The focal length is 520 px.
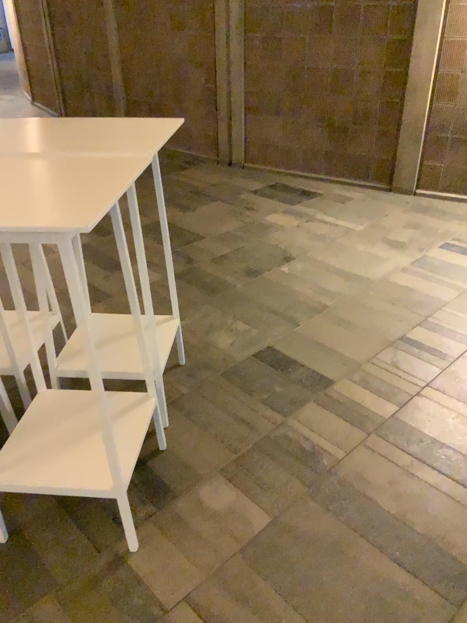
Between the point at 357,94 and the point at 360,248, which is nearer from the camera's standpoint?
the point at 360,248

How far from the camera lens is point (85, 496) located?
5.49 ft

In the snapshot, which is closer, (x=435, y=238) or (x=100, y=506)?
(x=100, y=506)

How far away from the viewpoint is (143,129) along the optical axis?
1.99m

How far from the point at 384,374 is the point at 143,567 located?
1.44 metres

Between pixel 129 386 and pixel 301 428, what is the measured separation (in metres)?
0.76

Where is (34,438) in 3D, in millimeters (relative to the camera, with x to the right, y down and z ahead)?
(-697, 468, 1816)

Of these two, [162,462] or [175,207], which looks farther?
[175,207]

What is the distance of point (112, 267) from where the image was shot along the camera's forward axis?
11.7 ft

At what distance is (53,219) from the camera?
1.13 metres

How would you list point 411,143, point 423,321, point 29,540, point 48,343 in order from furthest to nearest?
1. point 411,143
2. point 423,321
3. point 48,343
4. point 29,540

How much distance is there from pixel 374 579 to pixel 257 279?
6.88 ft

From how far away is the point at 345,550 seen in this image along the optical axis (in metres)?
1.72

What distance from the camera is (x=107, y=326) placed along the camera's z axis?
95.2 inches

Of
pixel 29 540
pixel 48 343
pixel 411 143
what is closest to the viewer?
pixel 29 540

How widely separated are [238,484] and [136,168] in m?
1.21

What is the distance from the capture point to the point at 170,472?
2020 mm

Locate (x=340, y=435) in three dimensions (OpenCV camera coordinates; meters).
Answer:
(0.46, 0.55, 2.19)

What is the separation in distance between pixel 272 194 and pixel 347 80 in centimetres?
123

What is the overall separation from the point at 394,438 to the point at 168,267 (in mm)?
1231

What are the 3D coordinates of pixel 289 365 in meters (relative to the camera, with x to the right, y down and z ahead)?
(0.29, 0.31, 2.62)

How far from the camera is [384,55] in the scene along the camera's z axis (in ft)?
14.8

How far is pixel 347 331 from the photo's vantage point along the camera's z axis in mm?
2883
